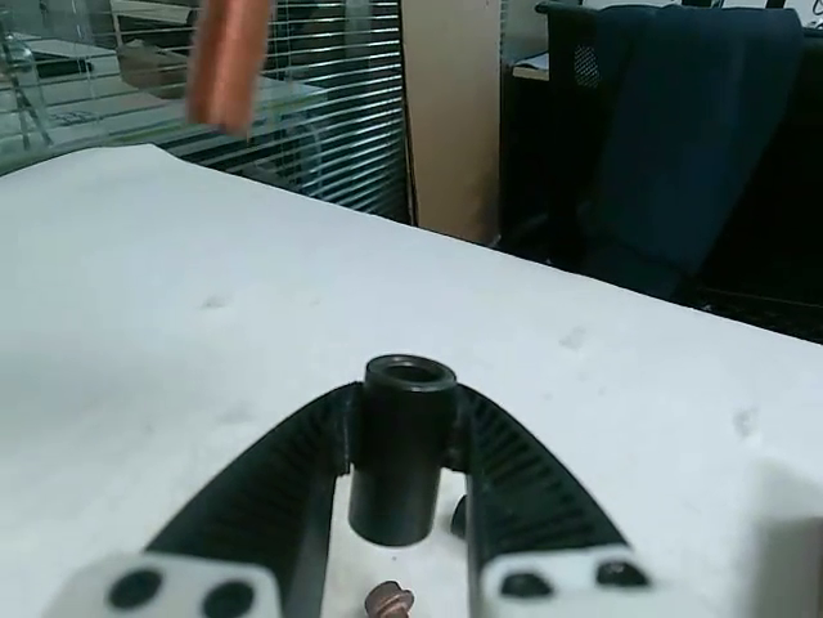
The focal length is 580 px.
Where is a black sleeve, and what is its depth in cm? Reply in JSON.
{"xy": [400, 478], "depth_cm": 11.8}
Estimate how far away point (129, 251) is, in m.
0.462
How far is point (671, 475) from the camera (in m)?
0.277
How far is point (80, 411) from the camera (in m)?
0.301
